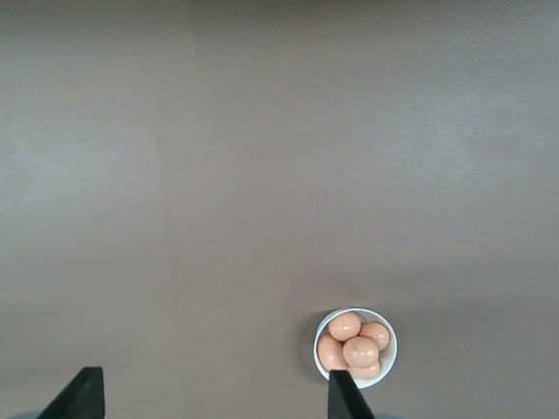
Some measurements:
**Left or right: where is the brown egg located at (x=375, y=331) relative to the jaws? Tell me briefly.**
Easy: right.

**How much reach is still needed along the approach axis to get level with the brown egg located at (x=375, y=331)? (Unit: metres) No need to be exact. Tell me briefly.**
0.37 m ahead.

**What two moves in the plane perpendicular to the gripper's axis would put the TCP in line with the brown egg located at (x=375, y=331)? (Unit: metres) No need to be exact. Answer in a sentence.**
It's 0.20 m to the right and 0.12 m down.

